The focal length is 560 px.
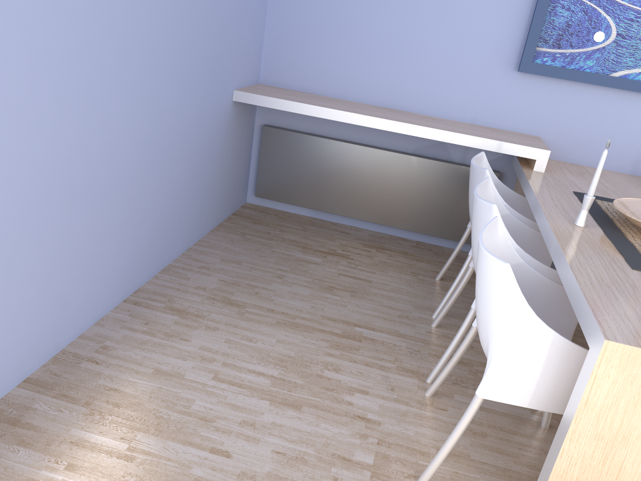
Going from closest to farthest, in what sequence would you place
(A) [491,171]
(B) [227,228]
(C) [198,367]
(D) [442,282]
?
(C) [198,367]
(A) [491,171]
(D) [442,282]
(B) [227,228]

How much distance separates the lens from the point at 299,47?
3558 mm

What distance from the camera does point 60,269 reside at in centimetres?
202

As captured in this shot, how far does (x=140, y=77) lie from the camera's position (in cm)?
225

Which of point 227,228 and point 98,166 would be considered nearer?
point 98,166

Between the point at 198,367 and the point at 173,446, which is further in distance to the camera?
the point at 198,367

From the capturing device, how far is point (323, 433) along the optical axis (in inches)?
76.2

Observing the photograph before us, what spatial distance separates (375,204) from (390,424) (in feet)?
6.31

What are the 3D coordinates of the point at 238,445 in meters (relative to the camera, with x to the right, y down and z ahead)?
(-0.27, 0.67, 1.82)

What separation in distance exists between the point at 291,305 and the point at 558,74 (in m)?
2.05

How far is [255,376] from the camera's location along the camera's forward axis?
7.11 ft

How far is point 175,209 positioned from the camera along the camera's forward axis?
286 cm

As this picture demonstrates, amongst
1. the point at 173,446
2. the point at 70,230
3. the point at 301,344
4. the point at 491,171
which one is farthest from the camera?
the point at 491,171

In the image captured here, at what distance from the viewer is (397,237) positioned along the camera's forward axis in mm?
3817

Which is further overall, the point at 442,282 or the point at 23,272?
the point at 442,282

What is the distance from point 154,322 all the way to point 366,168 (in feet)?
5.94

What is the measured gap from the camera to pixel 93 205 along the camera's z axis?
6.98 ft

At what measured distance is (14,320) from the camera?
6.01ft

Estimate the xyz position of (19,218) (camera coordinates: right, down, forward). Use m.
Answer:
(-0.95, -0.07, 1.74)

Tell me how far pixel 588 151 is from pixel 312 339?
2.14 m

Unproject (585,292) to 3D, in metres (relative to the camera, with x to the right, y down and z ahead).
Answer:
(0.76, 0.15, 1.60)

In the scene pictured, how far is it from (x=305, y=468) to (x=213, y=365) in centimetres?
61

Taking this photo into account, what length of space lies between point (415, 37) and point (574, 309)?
2276mm
